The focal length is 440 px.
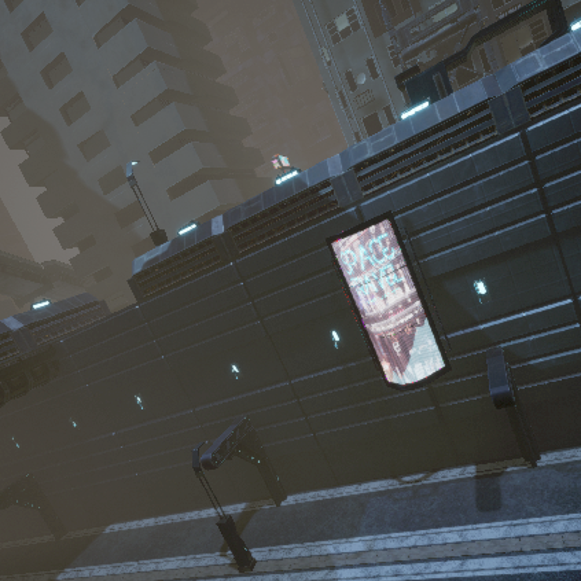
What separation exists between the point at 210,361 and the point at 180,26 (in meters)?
32.3

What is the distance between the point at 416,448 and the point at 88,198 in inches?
1352

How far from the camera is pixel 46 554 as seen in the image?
27.7 m

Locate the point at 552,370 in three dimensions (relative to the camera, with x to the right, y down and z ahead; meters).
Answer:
(9.84, 3.01, 15.76)

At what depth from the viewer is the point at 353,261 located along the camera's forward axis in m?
17.7

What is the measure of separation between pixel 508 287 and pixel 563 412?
5451mm

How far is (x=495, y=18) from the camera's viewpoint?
25994 millimetres

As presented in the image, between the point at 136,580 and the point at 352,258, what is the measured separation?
1837 cm

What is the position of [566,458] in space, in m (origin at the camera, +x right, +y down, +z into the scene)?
(10.65, 6.47, 15.87)

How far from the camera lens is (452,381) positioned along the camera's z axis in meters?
17.3

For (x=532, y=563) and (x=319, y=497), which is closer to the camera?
(x=532, y=563)

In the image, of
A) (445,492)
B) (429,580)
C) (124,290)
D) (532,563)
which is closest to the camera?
(532,563)

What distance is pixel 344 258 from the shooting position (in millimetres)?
17733

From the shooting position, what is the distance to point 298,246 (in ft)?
60.1

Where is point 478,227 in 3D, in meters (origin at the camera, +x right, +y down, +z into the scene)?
(6.75, -2.19, 15.63)

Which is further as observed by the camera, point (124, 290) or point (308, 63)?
point (308, 63)

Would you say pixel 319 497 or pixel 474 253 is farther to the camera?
pixel 319 497

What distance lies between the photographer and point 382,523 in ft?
55.0

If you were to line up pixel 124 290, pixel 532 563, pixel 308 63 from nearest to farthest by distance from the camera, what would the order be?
pixel 532 563
pixel 124 290
pixel 308 63

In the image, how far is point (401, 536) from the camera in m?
15.6

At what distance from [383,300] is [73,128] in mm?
32641

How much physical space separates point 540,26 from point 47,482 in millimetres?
40831

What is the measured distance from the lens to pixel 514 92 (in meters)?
14.6
